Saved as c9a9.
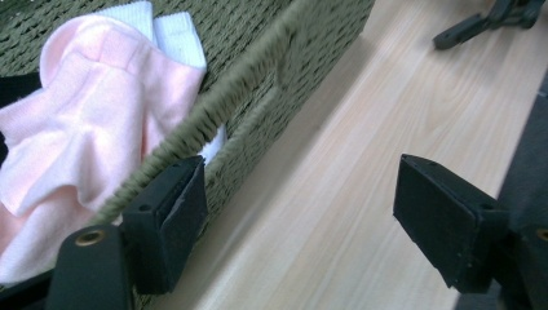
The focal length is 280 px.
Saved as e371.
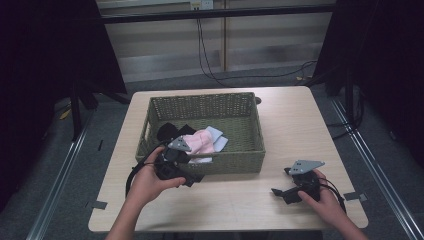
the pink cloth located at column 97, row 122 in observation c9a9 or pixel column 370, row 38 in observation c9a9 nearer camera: The pink cloth located at column 97, row 122 in observation c9a9.
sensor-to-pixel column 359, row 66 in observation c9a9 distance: 26 cm.
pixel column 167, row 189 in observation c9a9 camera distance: 7 cm.
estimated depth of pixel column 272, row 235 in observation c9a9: 20 cm.
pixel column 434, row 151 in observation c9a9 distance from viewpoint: 23 cm.
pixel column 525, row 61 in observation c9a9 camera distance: 28 cm.
